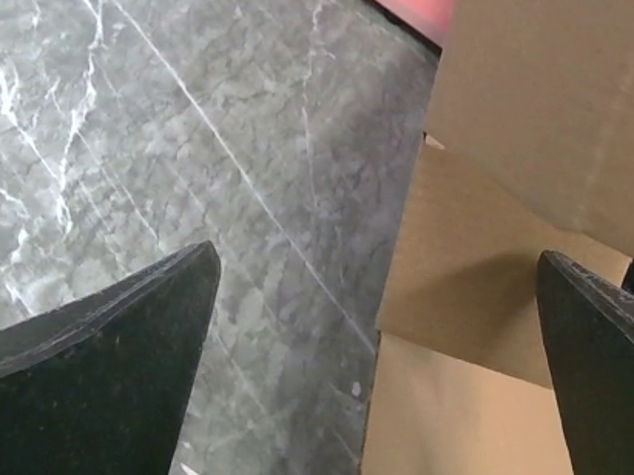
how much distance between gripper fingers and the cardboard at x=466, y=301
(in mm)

26 mm

